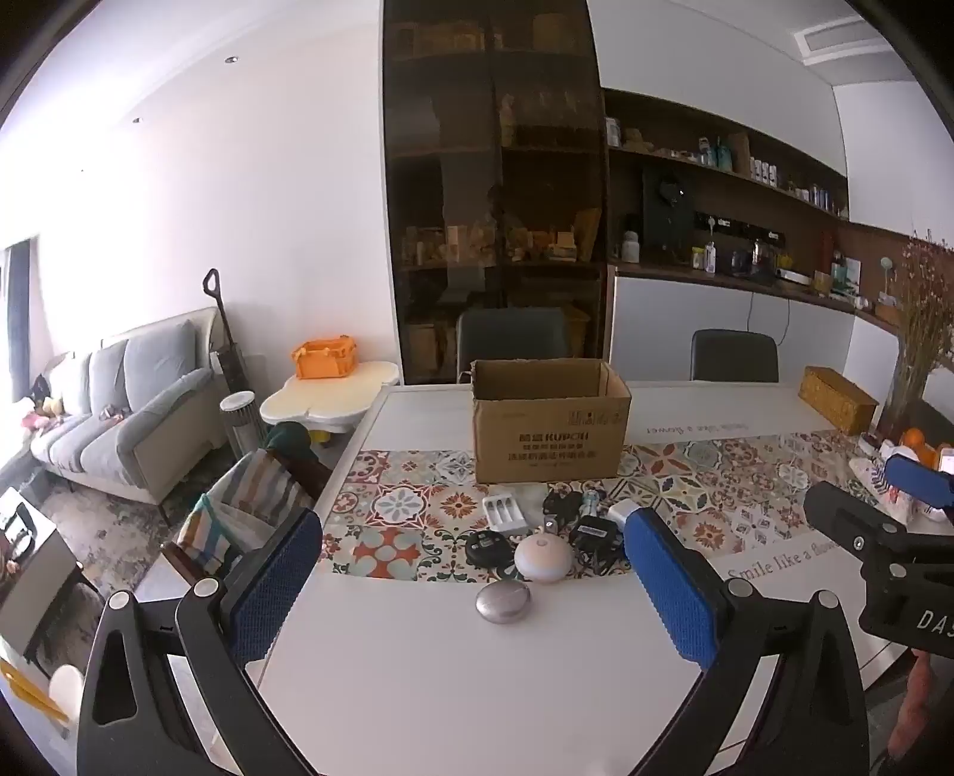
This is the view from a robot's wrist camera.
Q: To blur out the orange crate at (316, 359) for privacy, which half of the image can stay sharp, left or right?
A: right
Q: To centre the orange crate at (316, 359) in a zoomed-in view, which direction should the view window pan, right or left?
A: left
